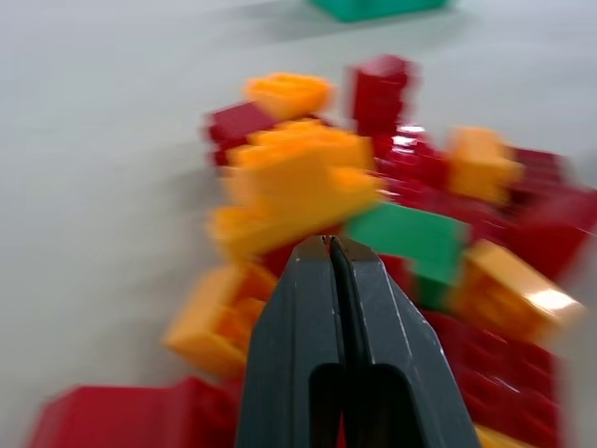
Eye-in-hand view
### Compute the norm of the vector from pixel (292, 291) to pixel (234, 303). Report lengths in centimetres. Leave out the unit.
6.3

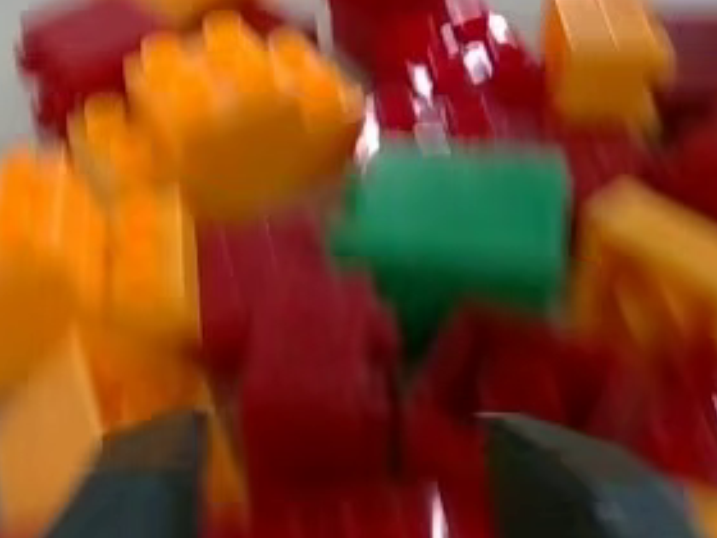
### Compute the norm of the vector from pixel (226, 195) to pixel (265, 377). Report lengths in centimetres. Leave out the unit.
6.7

